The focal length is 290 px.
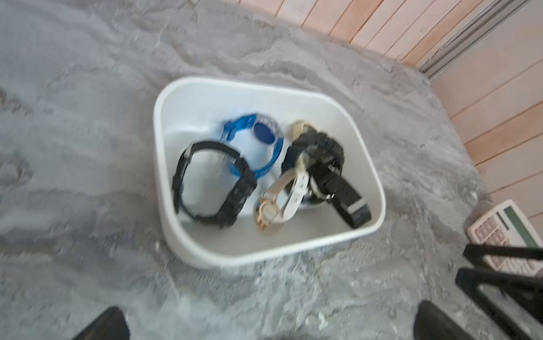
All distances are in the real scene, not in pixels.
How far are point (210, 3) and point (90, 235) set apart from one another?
33.8cm

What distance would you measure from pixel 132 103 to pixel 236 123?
0.108 meters

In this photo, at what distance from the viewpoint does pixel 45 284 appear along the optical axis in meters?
0.209

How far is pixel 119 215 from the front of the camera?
25.0cm

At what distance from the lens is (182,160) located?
25.9 cm

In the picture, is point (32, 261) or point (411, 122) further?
point (411, 122)

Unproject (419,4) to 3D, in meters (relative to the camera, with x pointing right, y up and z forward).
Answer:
(0.303, 0.318, 0.580)

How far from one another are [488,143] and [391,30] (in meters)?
0.325

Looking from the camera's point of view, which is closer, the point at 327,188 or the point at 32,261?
the point at 32,261

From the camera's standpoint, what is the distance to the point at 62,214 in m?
0.230

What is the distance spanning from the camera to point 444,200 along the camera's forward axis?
0.512 metres

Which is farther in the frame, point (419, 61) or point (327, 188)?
point (419, 61)

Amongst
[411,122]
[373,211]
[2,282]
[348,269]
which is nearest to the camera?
[2,282]

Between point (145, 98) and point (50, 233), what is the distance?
0.145 metres

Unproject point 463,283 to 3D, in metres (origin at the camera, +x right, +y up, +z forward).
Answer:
(0.147, -0.080, 0.229)

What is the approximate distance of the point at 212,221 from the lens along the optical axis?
25.7 centimetres

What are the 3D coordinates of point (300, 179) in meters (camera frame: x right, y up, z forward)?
(0.026, -0.007, 0.271)

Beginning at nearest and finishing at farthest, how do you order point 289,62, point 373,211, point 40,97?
point 40,97 < point 373,211 < point 289,62

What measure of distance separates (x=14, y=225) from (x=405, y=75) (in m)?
0.700

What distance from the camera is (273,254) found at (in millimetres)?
232

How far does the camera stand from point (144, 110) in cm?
29.8

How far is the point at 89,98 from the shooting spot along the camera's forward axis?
27.5 centimetres

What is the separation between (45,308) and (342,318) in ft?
0.856
